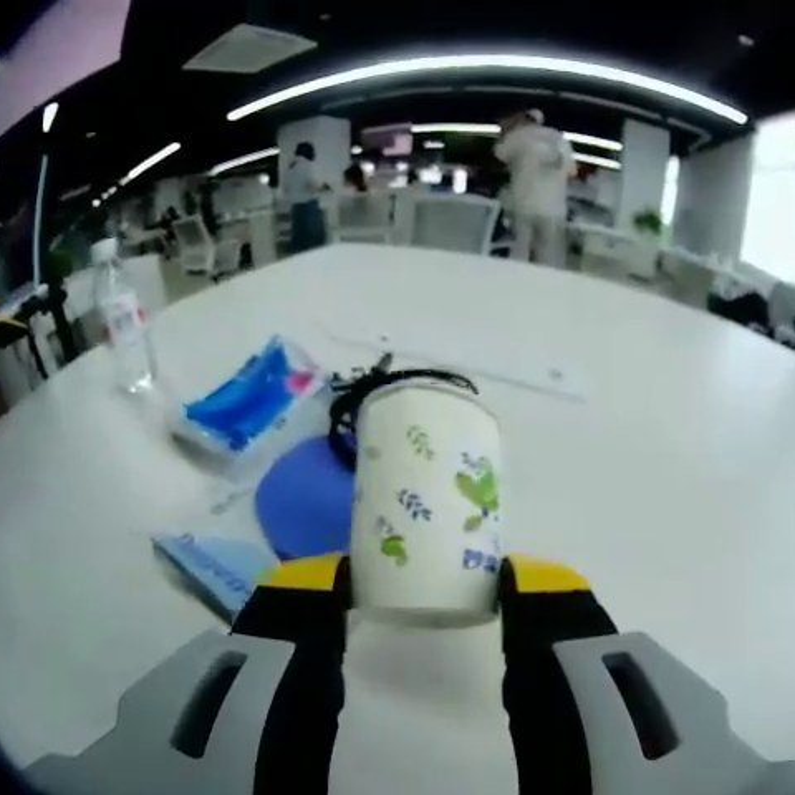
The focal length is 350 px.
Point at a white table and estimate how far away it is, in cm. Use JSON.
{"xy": [703, 464], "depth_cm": 23.4}
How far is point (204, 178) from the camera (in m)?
3.688
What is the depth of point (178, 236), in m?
2.308
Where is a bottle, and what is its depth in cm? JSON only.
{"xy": [123, 323], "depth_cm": 26.4}
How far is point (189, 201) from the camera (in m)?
3.706
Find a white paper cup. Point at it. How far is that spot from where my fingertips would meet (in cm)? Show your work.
Where the fingertips would meet: at (450, 546), depth ~ 12.8 cm
White paper cup: at (426, 497), depth ~ 10.5 cm
Forward = object depth - fingertip depth = 10.5 - 12.8 = -2.3 cm
Right of the fingertips ~ -1.0 cm
Down from the fingertips ~ -2.7 cm
Straight-line distance = sqrt(forward**2 + right**2 + down**2) = sqrt((-2.3)**2 + (-1.0)**2 + (-2.7)**2) = 3.7 cm
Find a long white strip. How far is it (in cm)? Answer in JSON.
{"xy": [520, 373], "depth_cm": 34.6}
